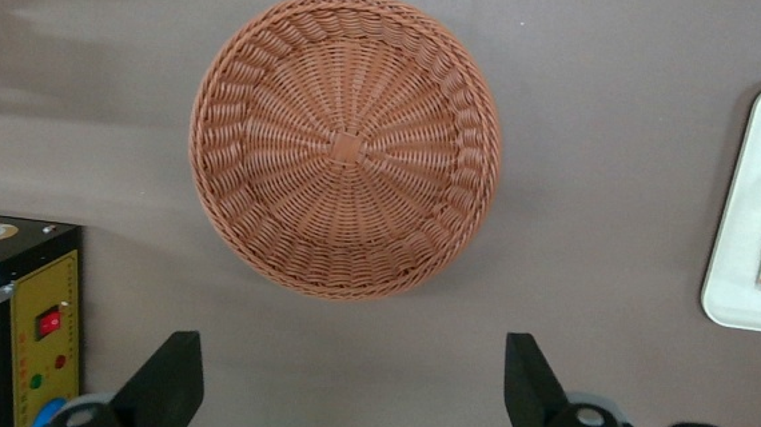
What left-right shift would put the TCP in line with the basket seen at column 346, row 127? I need it in m. Positive means right.
Answer: -0.036
What forward distance along the tool axis separates the fingertips from the basket? I need it in m.
Answer: 0.373
How far above or below the gripper's pointing line does the basket sit in the in-hand camera? I need it in m. Use signs: + is down.
Answer: -0.039
